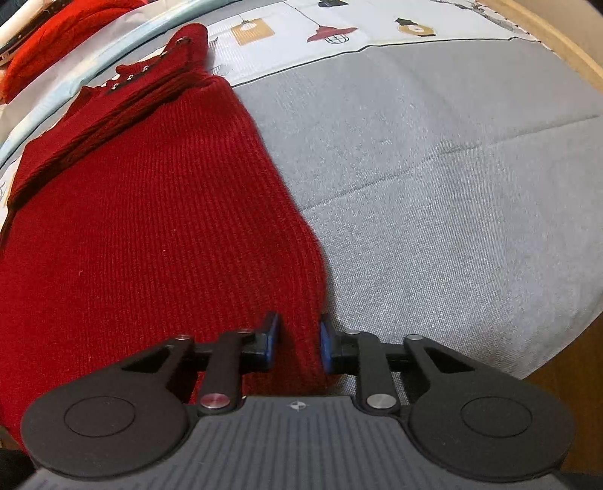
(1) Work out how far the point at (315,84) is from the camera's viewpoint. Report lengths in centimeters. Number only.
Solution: 26.8
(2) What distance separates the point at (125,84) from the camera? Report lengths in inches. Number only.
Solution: 12.5
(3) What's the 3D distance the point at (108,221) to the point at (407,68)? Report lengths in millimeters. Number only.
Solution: 352
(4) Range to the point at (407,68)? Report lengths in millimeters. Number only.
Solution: 261
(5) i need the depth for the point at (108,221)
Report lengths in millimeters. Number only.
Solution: 204
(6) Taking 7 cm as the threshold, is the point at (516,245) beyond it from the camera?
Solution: Yes
